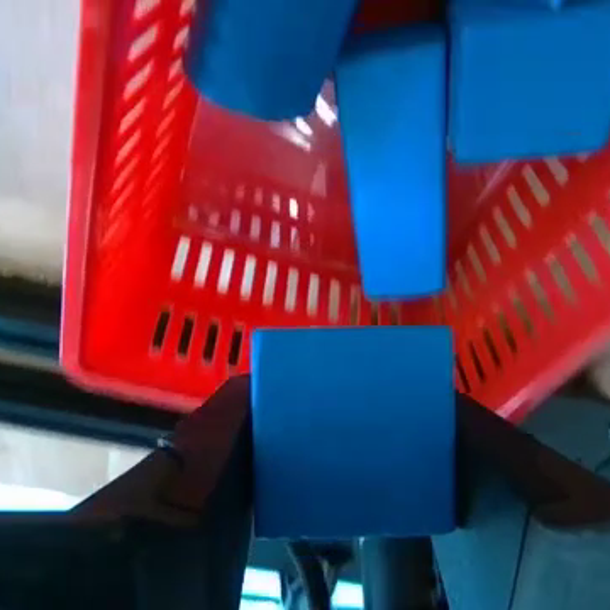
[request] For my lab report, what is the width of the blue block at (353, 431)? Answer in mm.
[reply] 30
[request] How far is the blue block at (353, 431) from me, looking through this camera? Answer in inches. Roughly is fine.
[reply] 3
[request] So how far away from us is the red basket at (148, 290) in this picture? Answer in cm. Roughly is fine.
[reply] 16
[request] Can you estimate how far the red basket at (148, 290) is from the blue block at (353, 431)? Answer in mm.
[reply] 100
